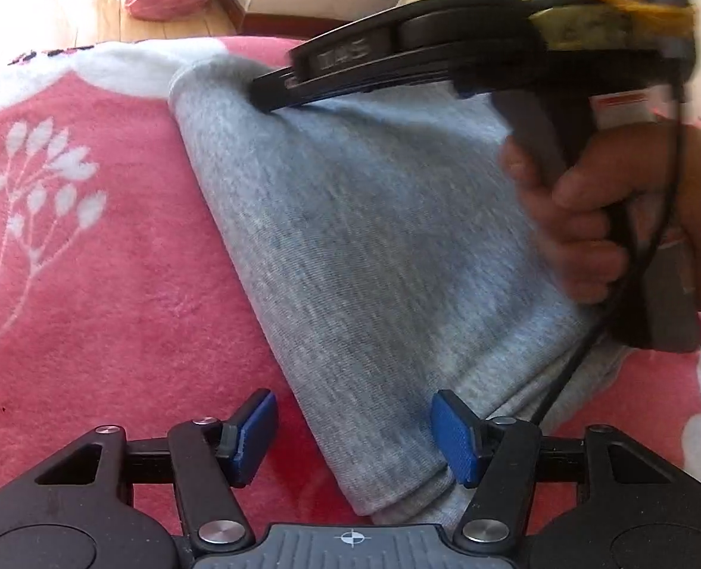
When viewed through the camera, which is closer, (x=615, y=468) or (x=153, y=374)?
(x=615, y=468)

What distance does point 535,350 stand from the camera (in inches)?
7.05

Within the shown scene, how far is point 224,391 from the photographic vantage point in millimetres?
155

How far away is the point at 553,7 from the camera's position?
0.10 meters

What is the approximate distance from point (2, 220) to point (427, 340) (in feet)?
0.62

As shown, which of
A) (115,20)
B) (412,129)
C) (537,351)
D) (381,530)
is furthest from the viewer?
(115,20)

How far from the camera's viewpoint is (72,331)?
0.465 ft

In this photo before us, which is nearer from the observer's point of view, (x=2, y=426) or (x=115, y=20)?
(x=2, y=426)

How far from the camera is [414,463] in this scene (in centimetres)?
14.1

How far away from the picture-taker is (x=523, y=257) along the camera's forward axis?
0.20 meters

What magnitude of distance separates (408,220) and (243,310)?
77mm

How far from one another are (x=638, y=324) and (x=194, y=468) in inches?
6.81

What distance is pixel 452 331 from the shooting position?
17.8 cm

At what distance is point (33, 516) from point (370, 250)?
149 millimetres

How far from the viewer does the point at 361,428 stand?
143 mm

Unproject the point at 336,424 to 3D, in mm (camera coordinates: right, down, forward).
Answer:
(-5, 46, 143)

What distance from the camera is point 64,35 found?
0.94 m

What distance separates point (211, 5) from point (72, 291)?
139.0 cm

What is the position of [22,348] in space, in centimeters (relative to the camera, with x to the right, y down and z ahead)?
(-12.0, 2.3, 13.0)

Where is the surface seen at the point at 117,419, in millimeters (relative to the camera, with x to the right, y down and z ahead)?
(-81, 46, 135)

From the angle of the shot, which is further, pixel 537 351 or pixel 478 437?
pixel 537 351

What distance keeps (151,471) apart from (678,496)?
0.12 m

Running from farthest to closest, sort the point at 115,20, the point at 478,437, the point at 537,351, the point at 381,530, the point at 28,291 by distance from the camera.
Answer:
1. the point at 115,20
2. the point at 537,351
3. the point at 28,291
4. the point at 478,437
5. the point at 381,530
